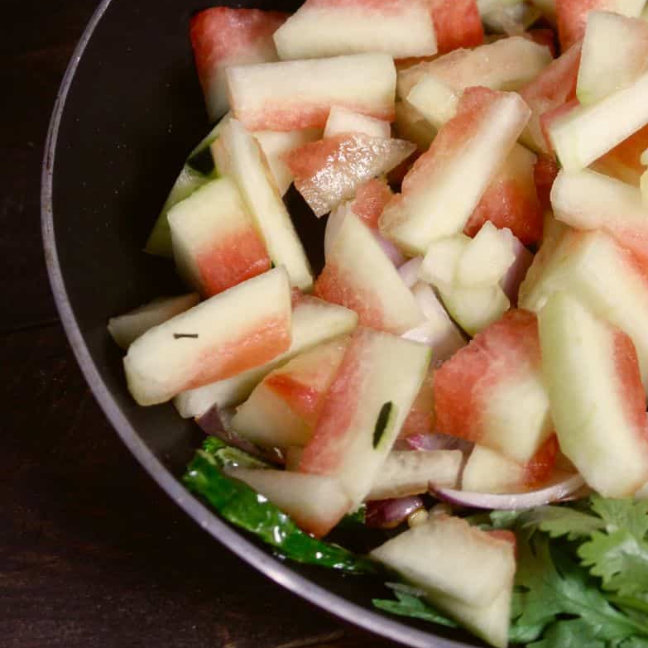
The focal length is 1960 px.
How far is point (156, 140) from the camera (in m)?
0.514
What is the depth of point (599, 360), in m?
0.442
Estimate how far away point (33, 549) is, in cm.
49.0
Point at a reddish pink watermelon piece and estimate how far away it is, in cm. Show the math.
Location: (338, 410)
Endpoints: (317, 472), (364, 330)
Size in pixels = √((364 - 317)² + (472 - 330)²) = 150 px
Physical size ≈ 3.4 cm
Distance from the camera = focal length × physical size / size in pixels = 1960 × 3.4 / 150 = 44.4 cm
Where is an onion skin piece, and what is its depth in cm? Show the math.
Location: (514, 501)
Endpoints: (436, 498), (586, 489)
Size in pixels = √((586 - 436)² + (498 - 489)²) = 150 px
Physical size ≈ 3.4 cm
Distance from the camera = focal length × physical size / size in pixels = 1960 × 3.4 / 150 = 44.4 cm
